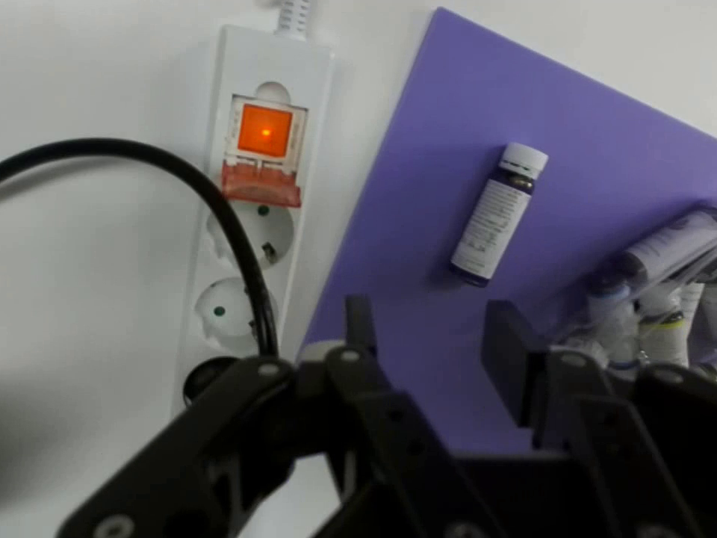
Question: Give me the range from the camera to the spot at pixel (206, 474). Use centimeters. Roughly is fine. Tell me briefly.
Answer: About 9 cm from the camera.

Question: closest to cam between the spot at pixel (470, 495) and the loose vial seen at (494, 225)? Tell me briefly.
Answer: The spot at pixel (470, 495), by the look of it.

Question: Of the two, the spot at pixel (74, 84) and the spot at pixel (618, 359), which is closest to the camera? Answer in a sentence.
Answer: That's the spot at pixel (74, 84).

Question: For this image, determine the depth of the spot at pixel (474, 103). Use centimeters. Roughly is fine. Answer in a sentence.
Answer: Its depth is about 29 cm.

